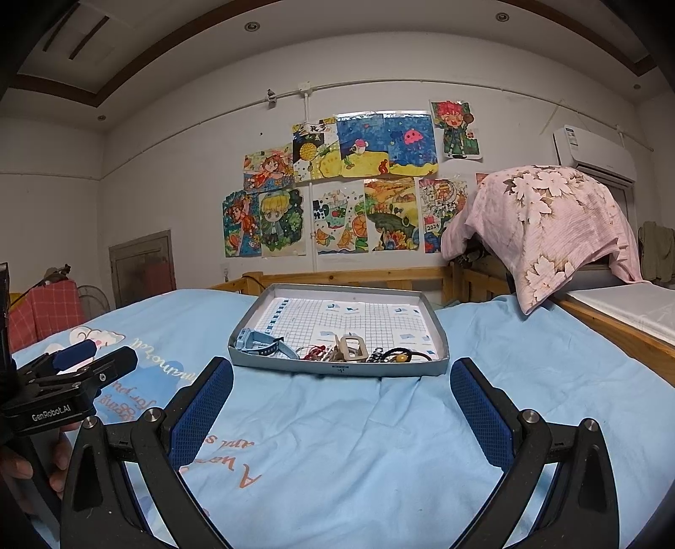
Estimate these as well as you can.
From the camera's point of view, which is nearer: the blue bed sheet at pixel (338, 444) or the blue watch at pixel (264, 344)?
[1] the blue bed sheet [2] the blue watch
[1]
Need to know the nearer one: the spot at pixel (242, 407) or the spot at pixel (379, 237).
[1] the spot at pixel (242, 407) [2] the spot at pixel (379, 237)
[1]
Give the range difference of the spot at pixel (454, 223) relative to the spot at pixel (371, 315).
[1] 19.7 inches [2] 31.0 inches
[1]
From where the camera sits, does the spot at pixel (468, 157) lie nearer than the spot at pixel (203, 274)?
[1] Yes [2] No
[1]
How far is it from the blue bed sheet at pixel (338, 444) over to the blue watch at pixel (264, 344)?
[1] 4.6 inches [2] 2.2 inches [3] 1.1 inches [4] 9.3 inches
[4]
